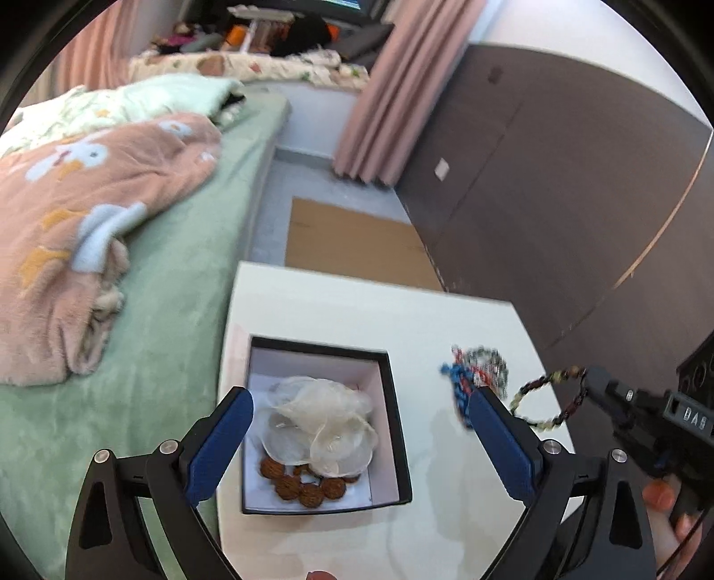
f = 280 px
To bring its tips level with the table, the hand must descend 10 centimeters.
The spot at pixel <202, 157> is 2 centimeters above the table.
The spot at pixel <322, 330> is 0 centimeters above the table.
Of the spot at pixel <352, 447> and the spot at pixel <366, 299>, the spot at pixel <366, 299> is lower.
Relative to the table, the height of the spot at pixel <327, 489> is 2 centimeters.
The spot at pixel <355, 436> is 3 centimeters above the table.
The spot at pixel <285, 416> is 3 centimeters above the table.
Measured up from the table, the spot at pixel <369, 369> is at 4 centimeters.
